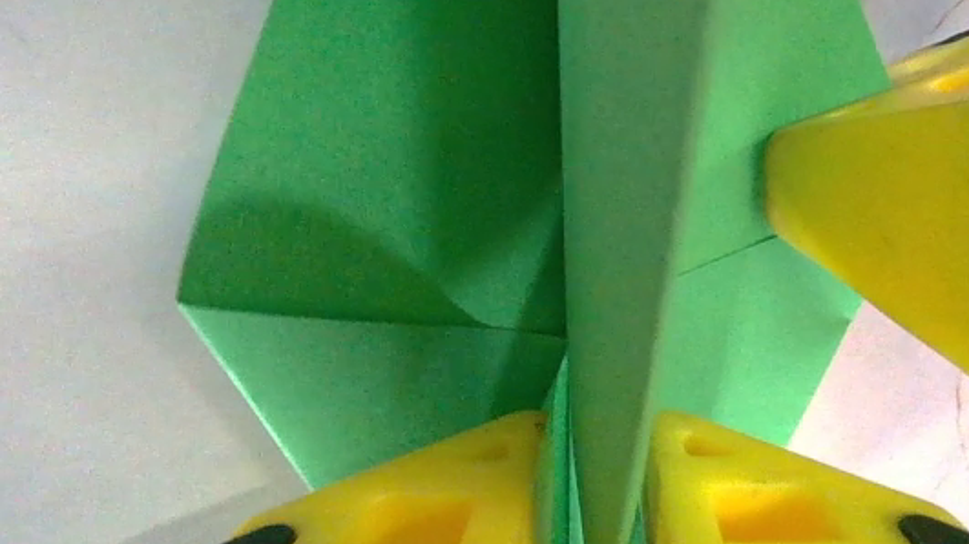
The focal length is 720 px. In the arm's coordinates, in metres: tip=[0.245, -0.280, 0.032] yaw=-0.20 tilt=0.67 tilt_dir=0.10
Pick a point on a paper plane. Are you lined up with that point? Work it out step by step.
Paper plane: pixel (400, 106)
Going straight down, the gripper lands at: (530, 394)
Offset right in the picture ≈ -0.015 m
Offset up in the picture ≈ 0.045 m
Picture right, in the arm's axes = (cos(yaw), sin(yaw)) = (cos(-0.20), sin(-0.20)) = (0.980, -0.199)
Picture up, in the arm's axes = (-sin(yaw), cos(yaw)) = (0.199, 0.980)
Move = offset right × picture right + offset up × picture up = -0.015 × (0.980, -0.199) + 0.045 × (0.199, 0.980) = (-0.006, 0.047) m
New position = tip + move = (0.245, -0.280) + (-0.006, 0.047) = (0.239, -0.233) m
Distance to move = √((-0.006)² + 0.047²) = 0.047 m
Lined up (within 0.02 m)? 0.047 ≥ 0.02, so no
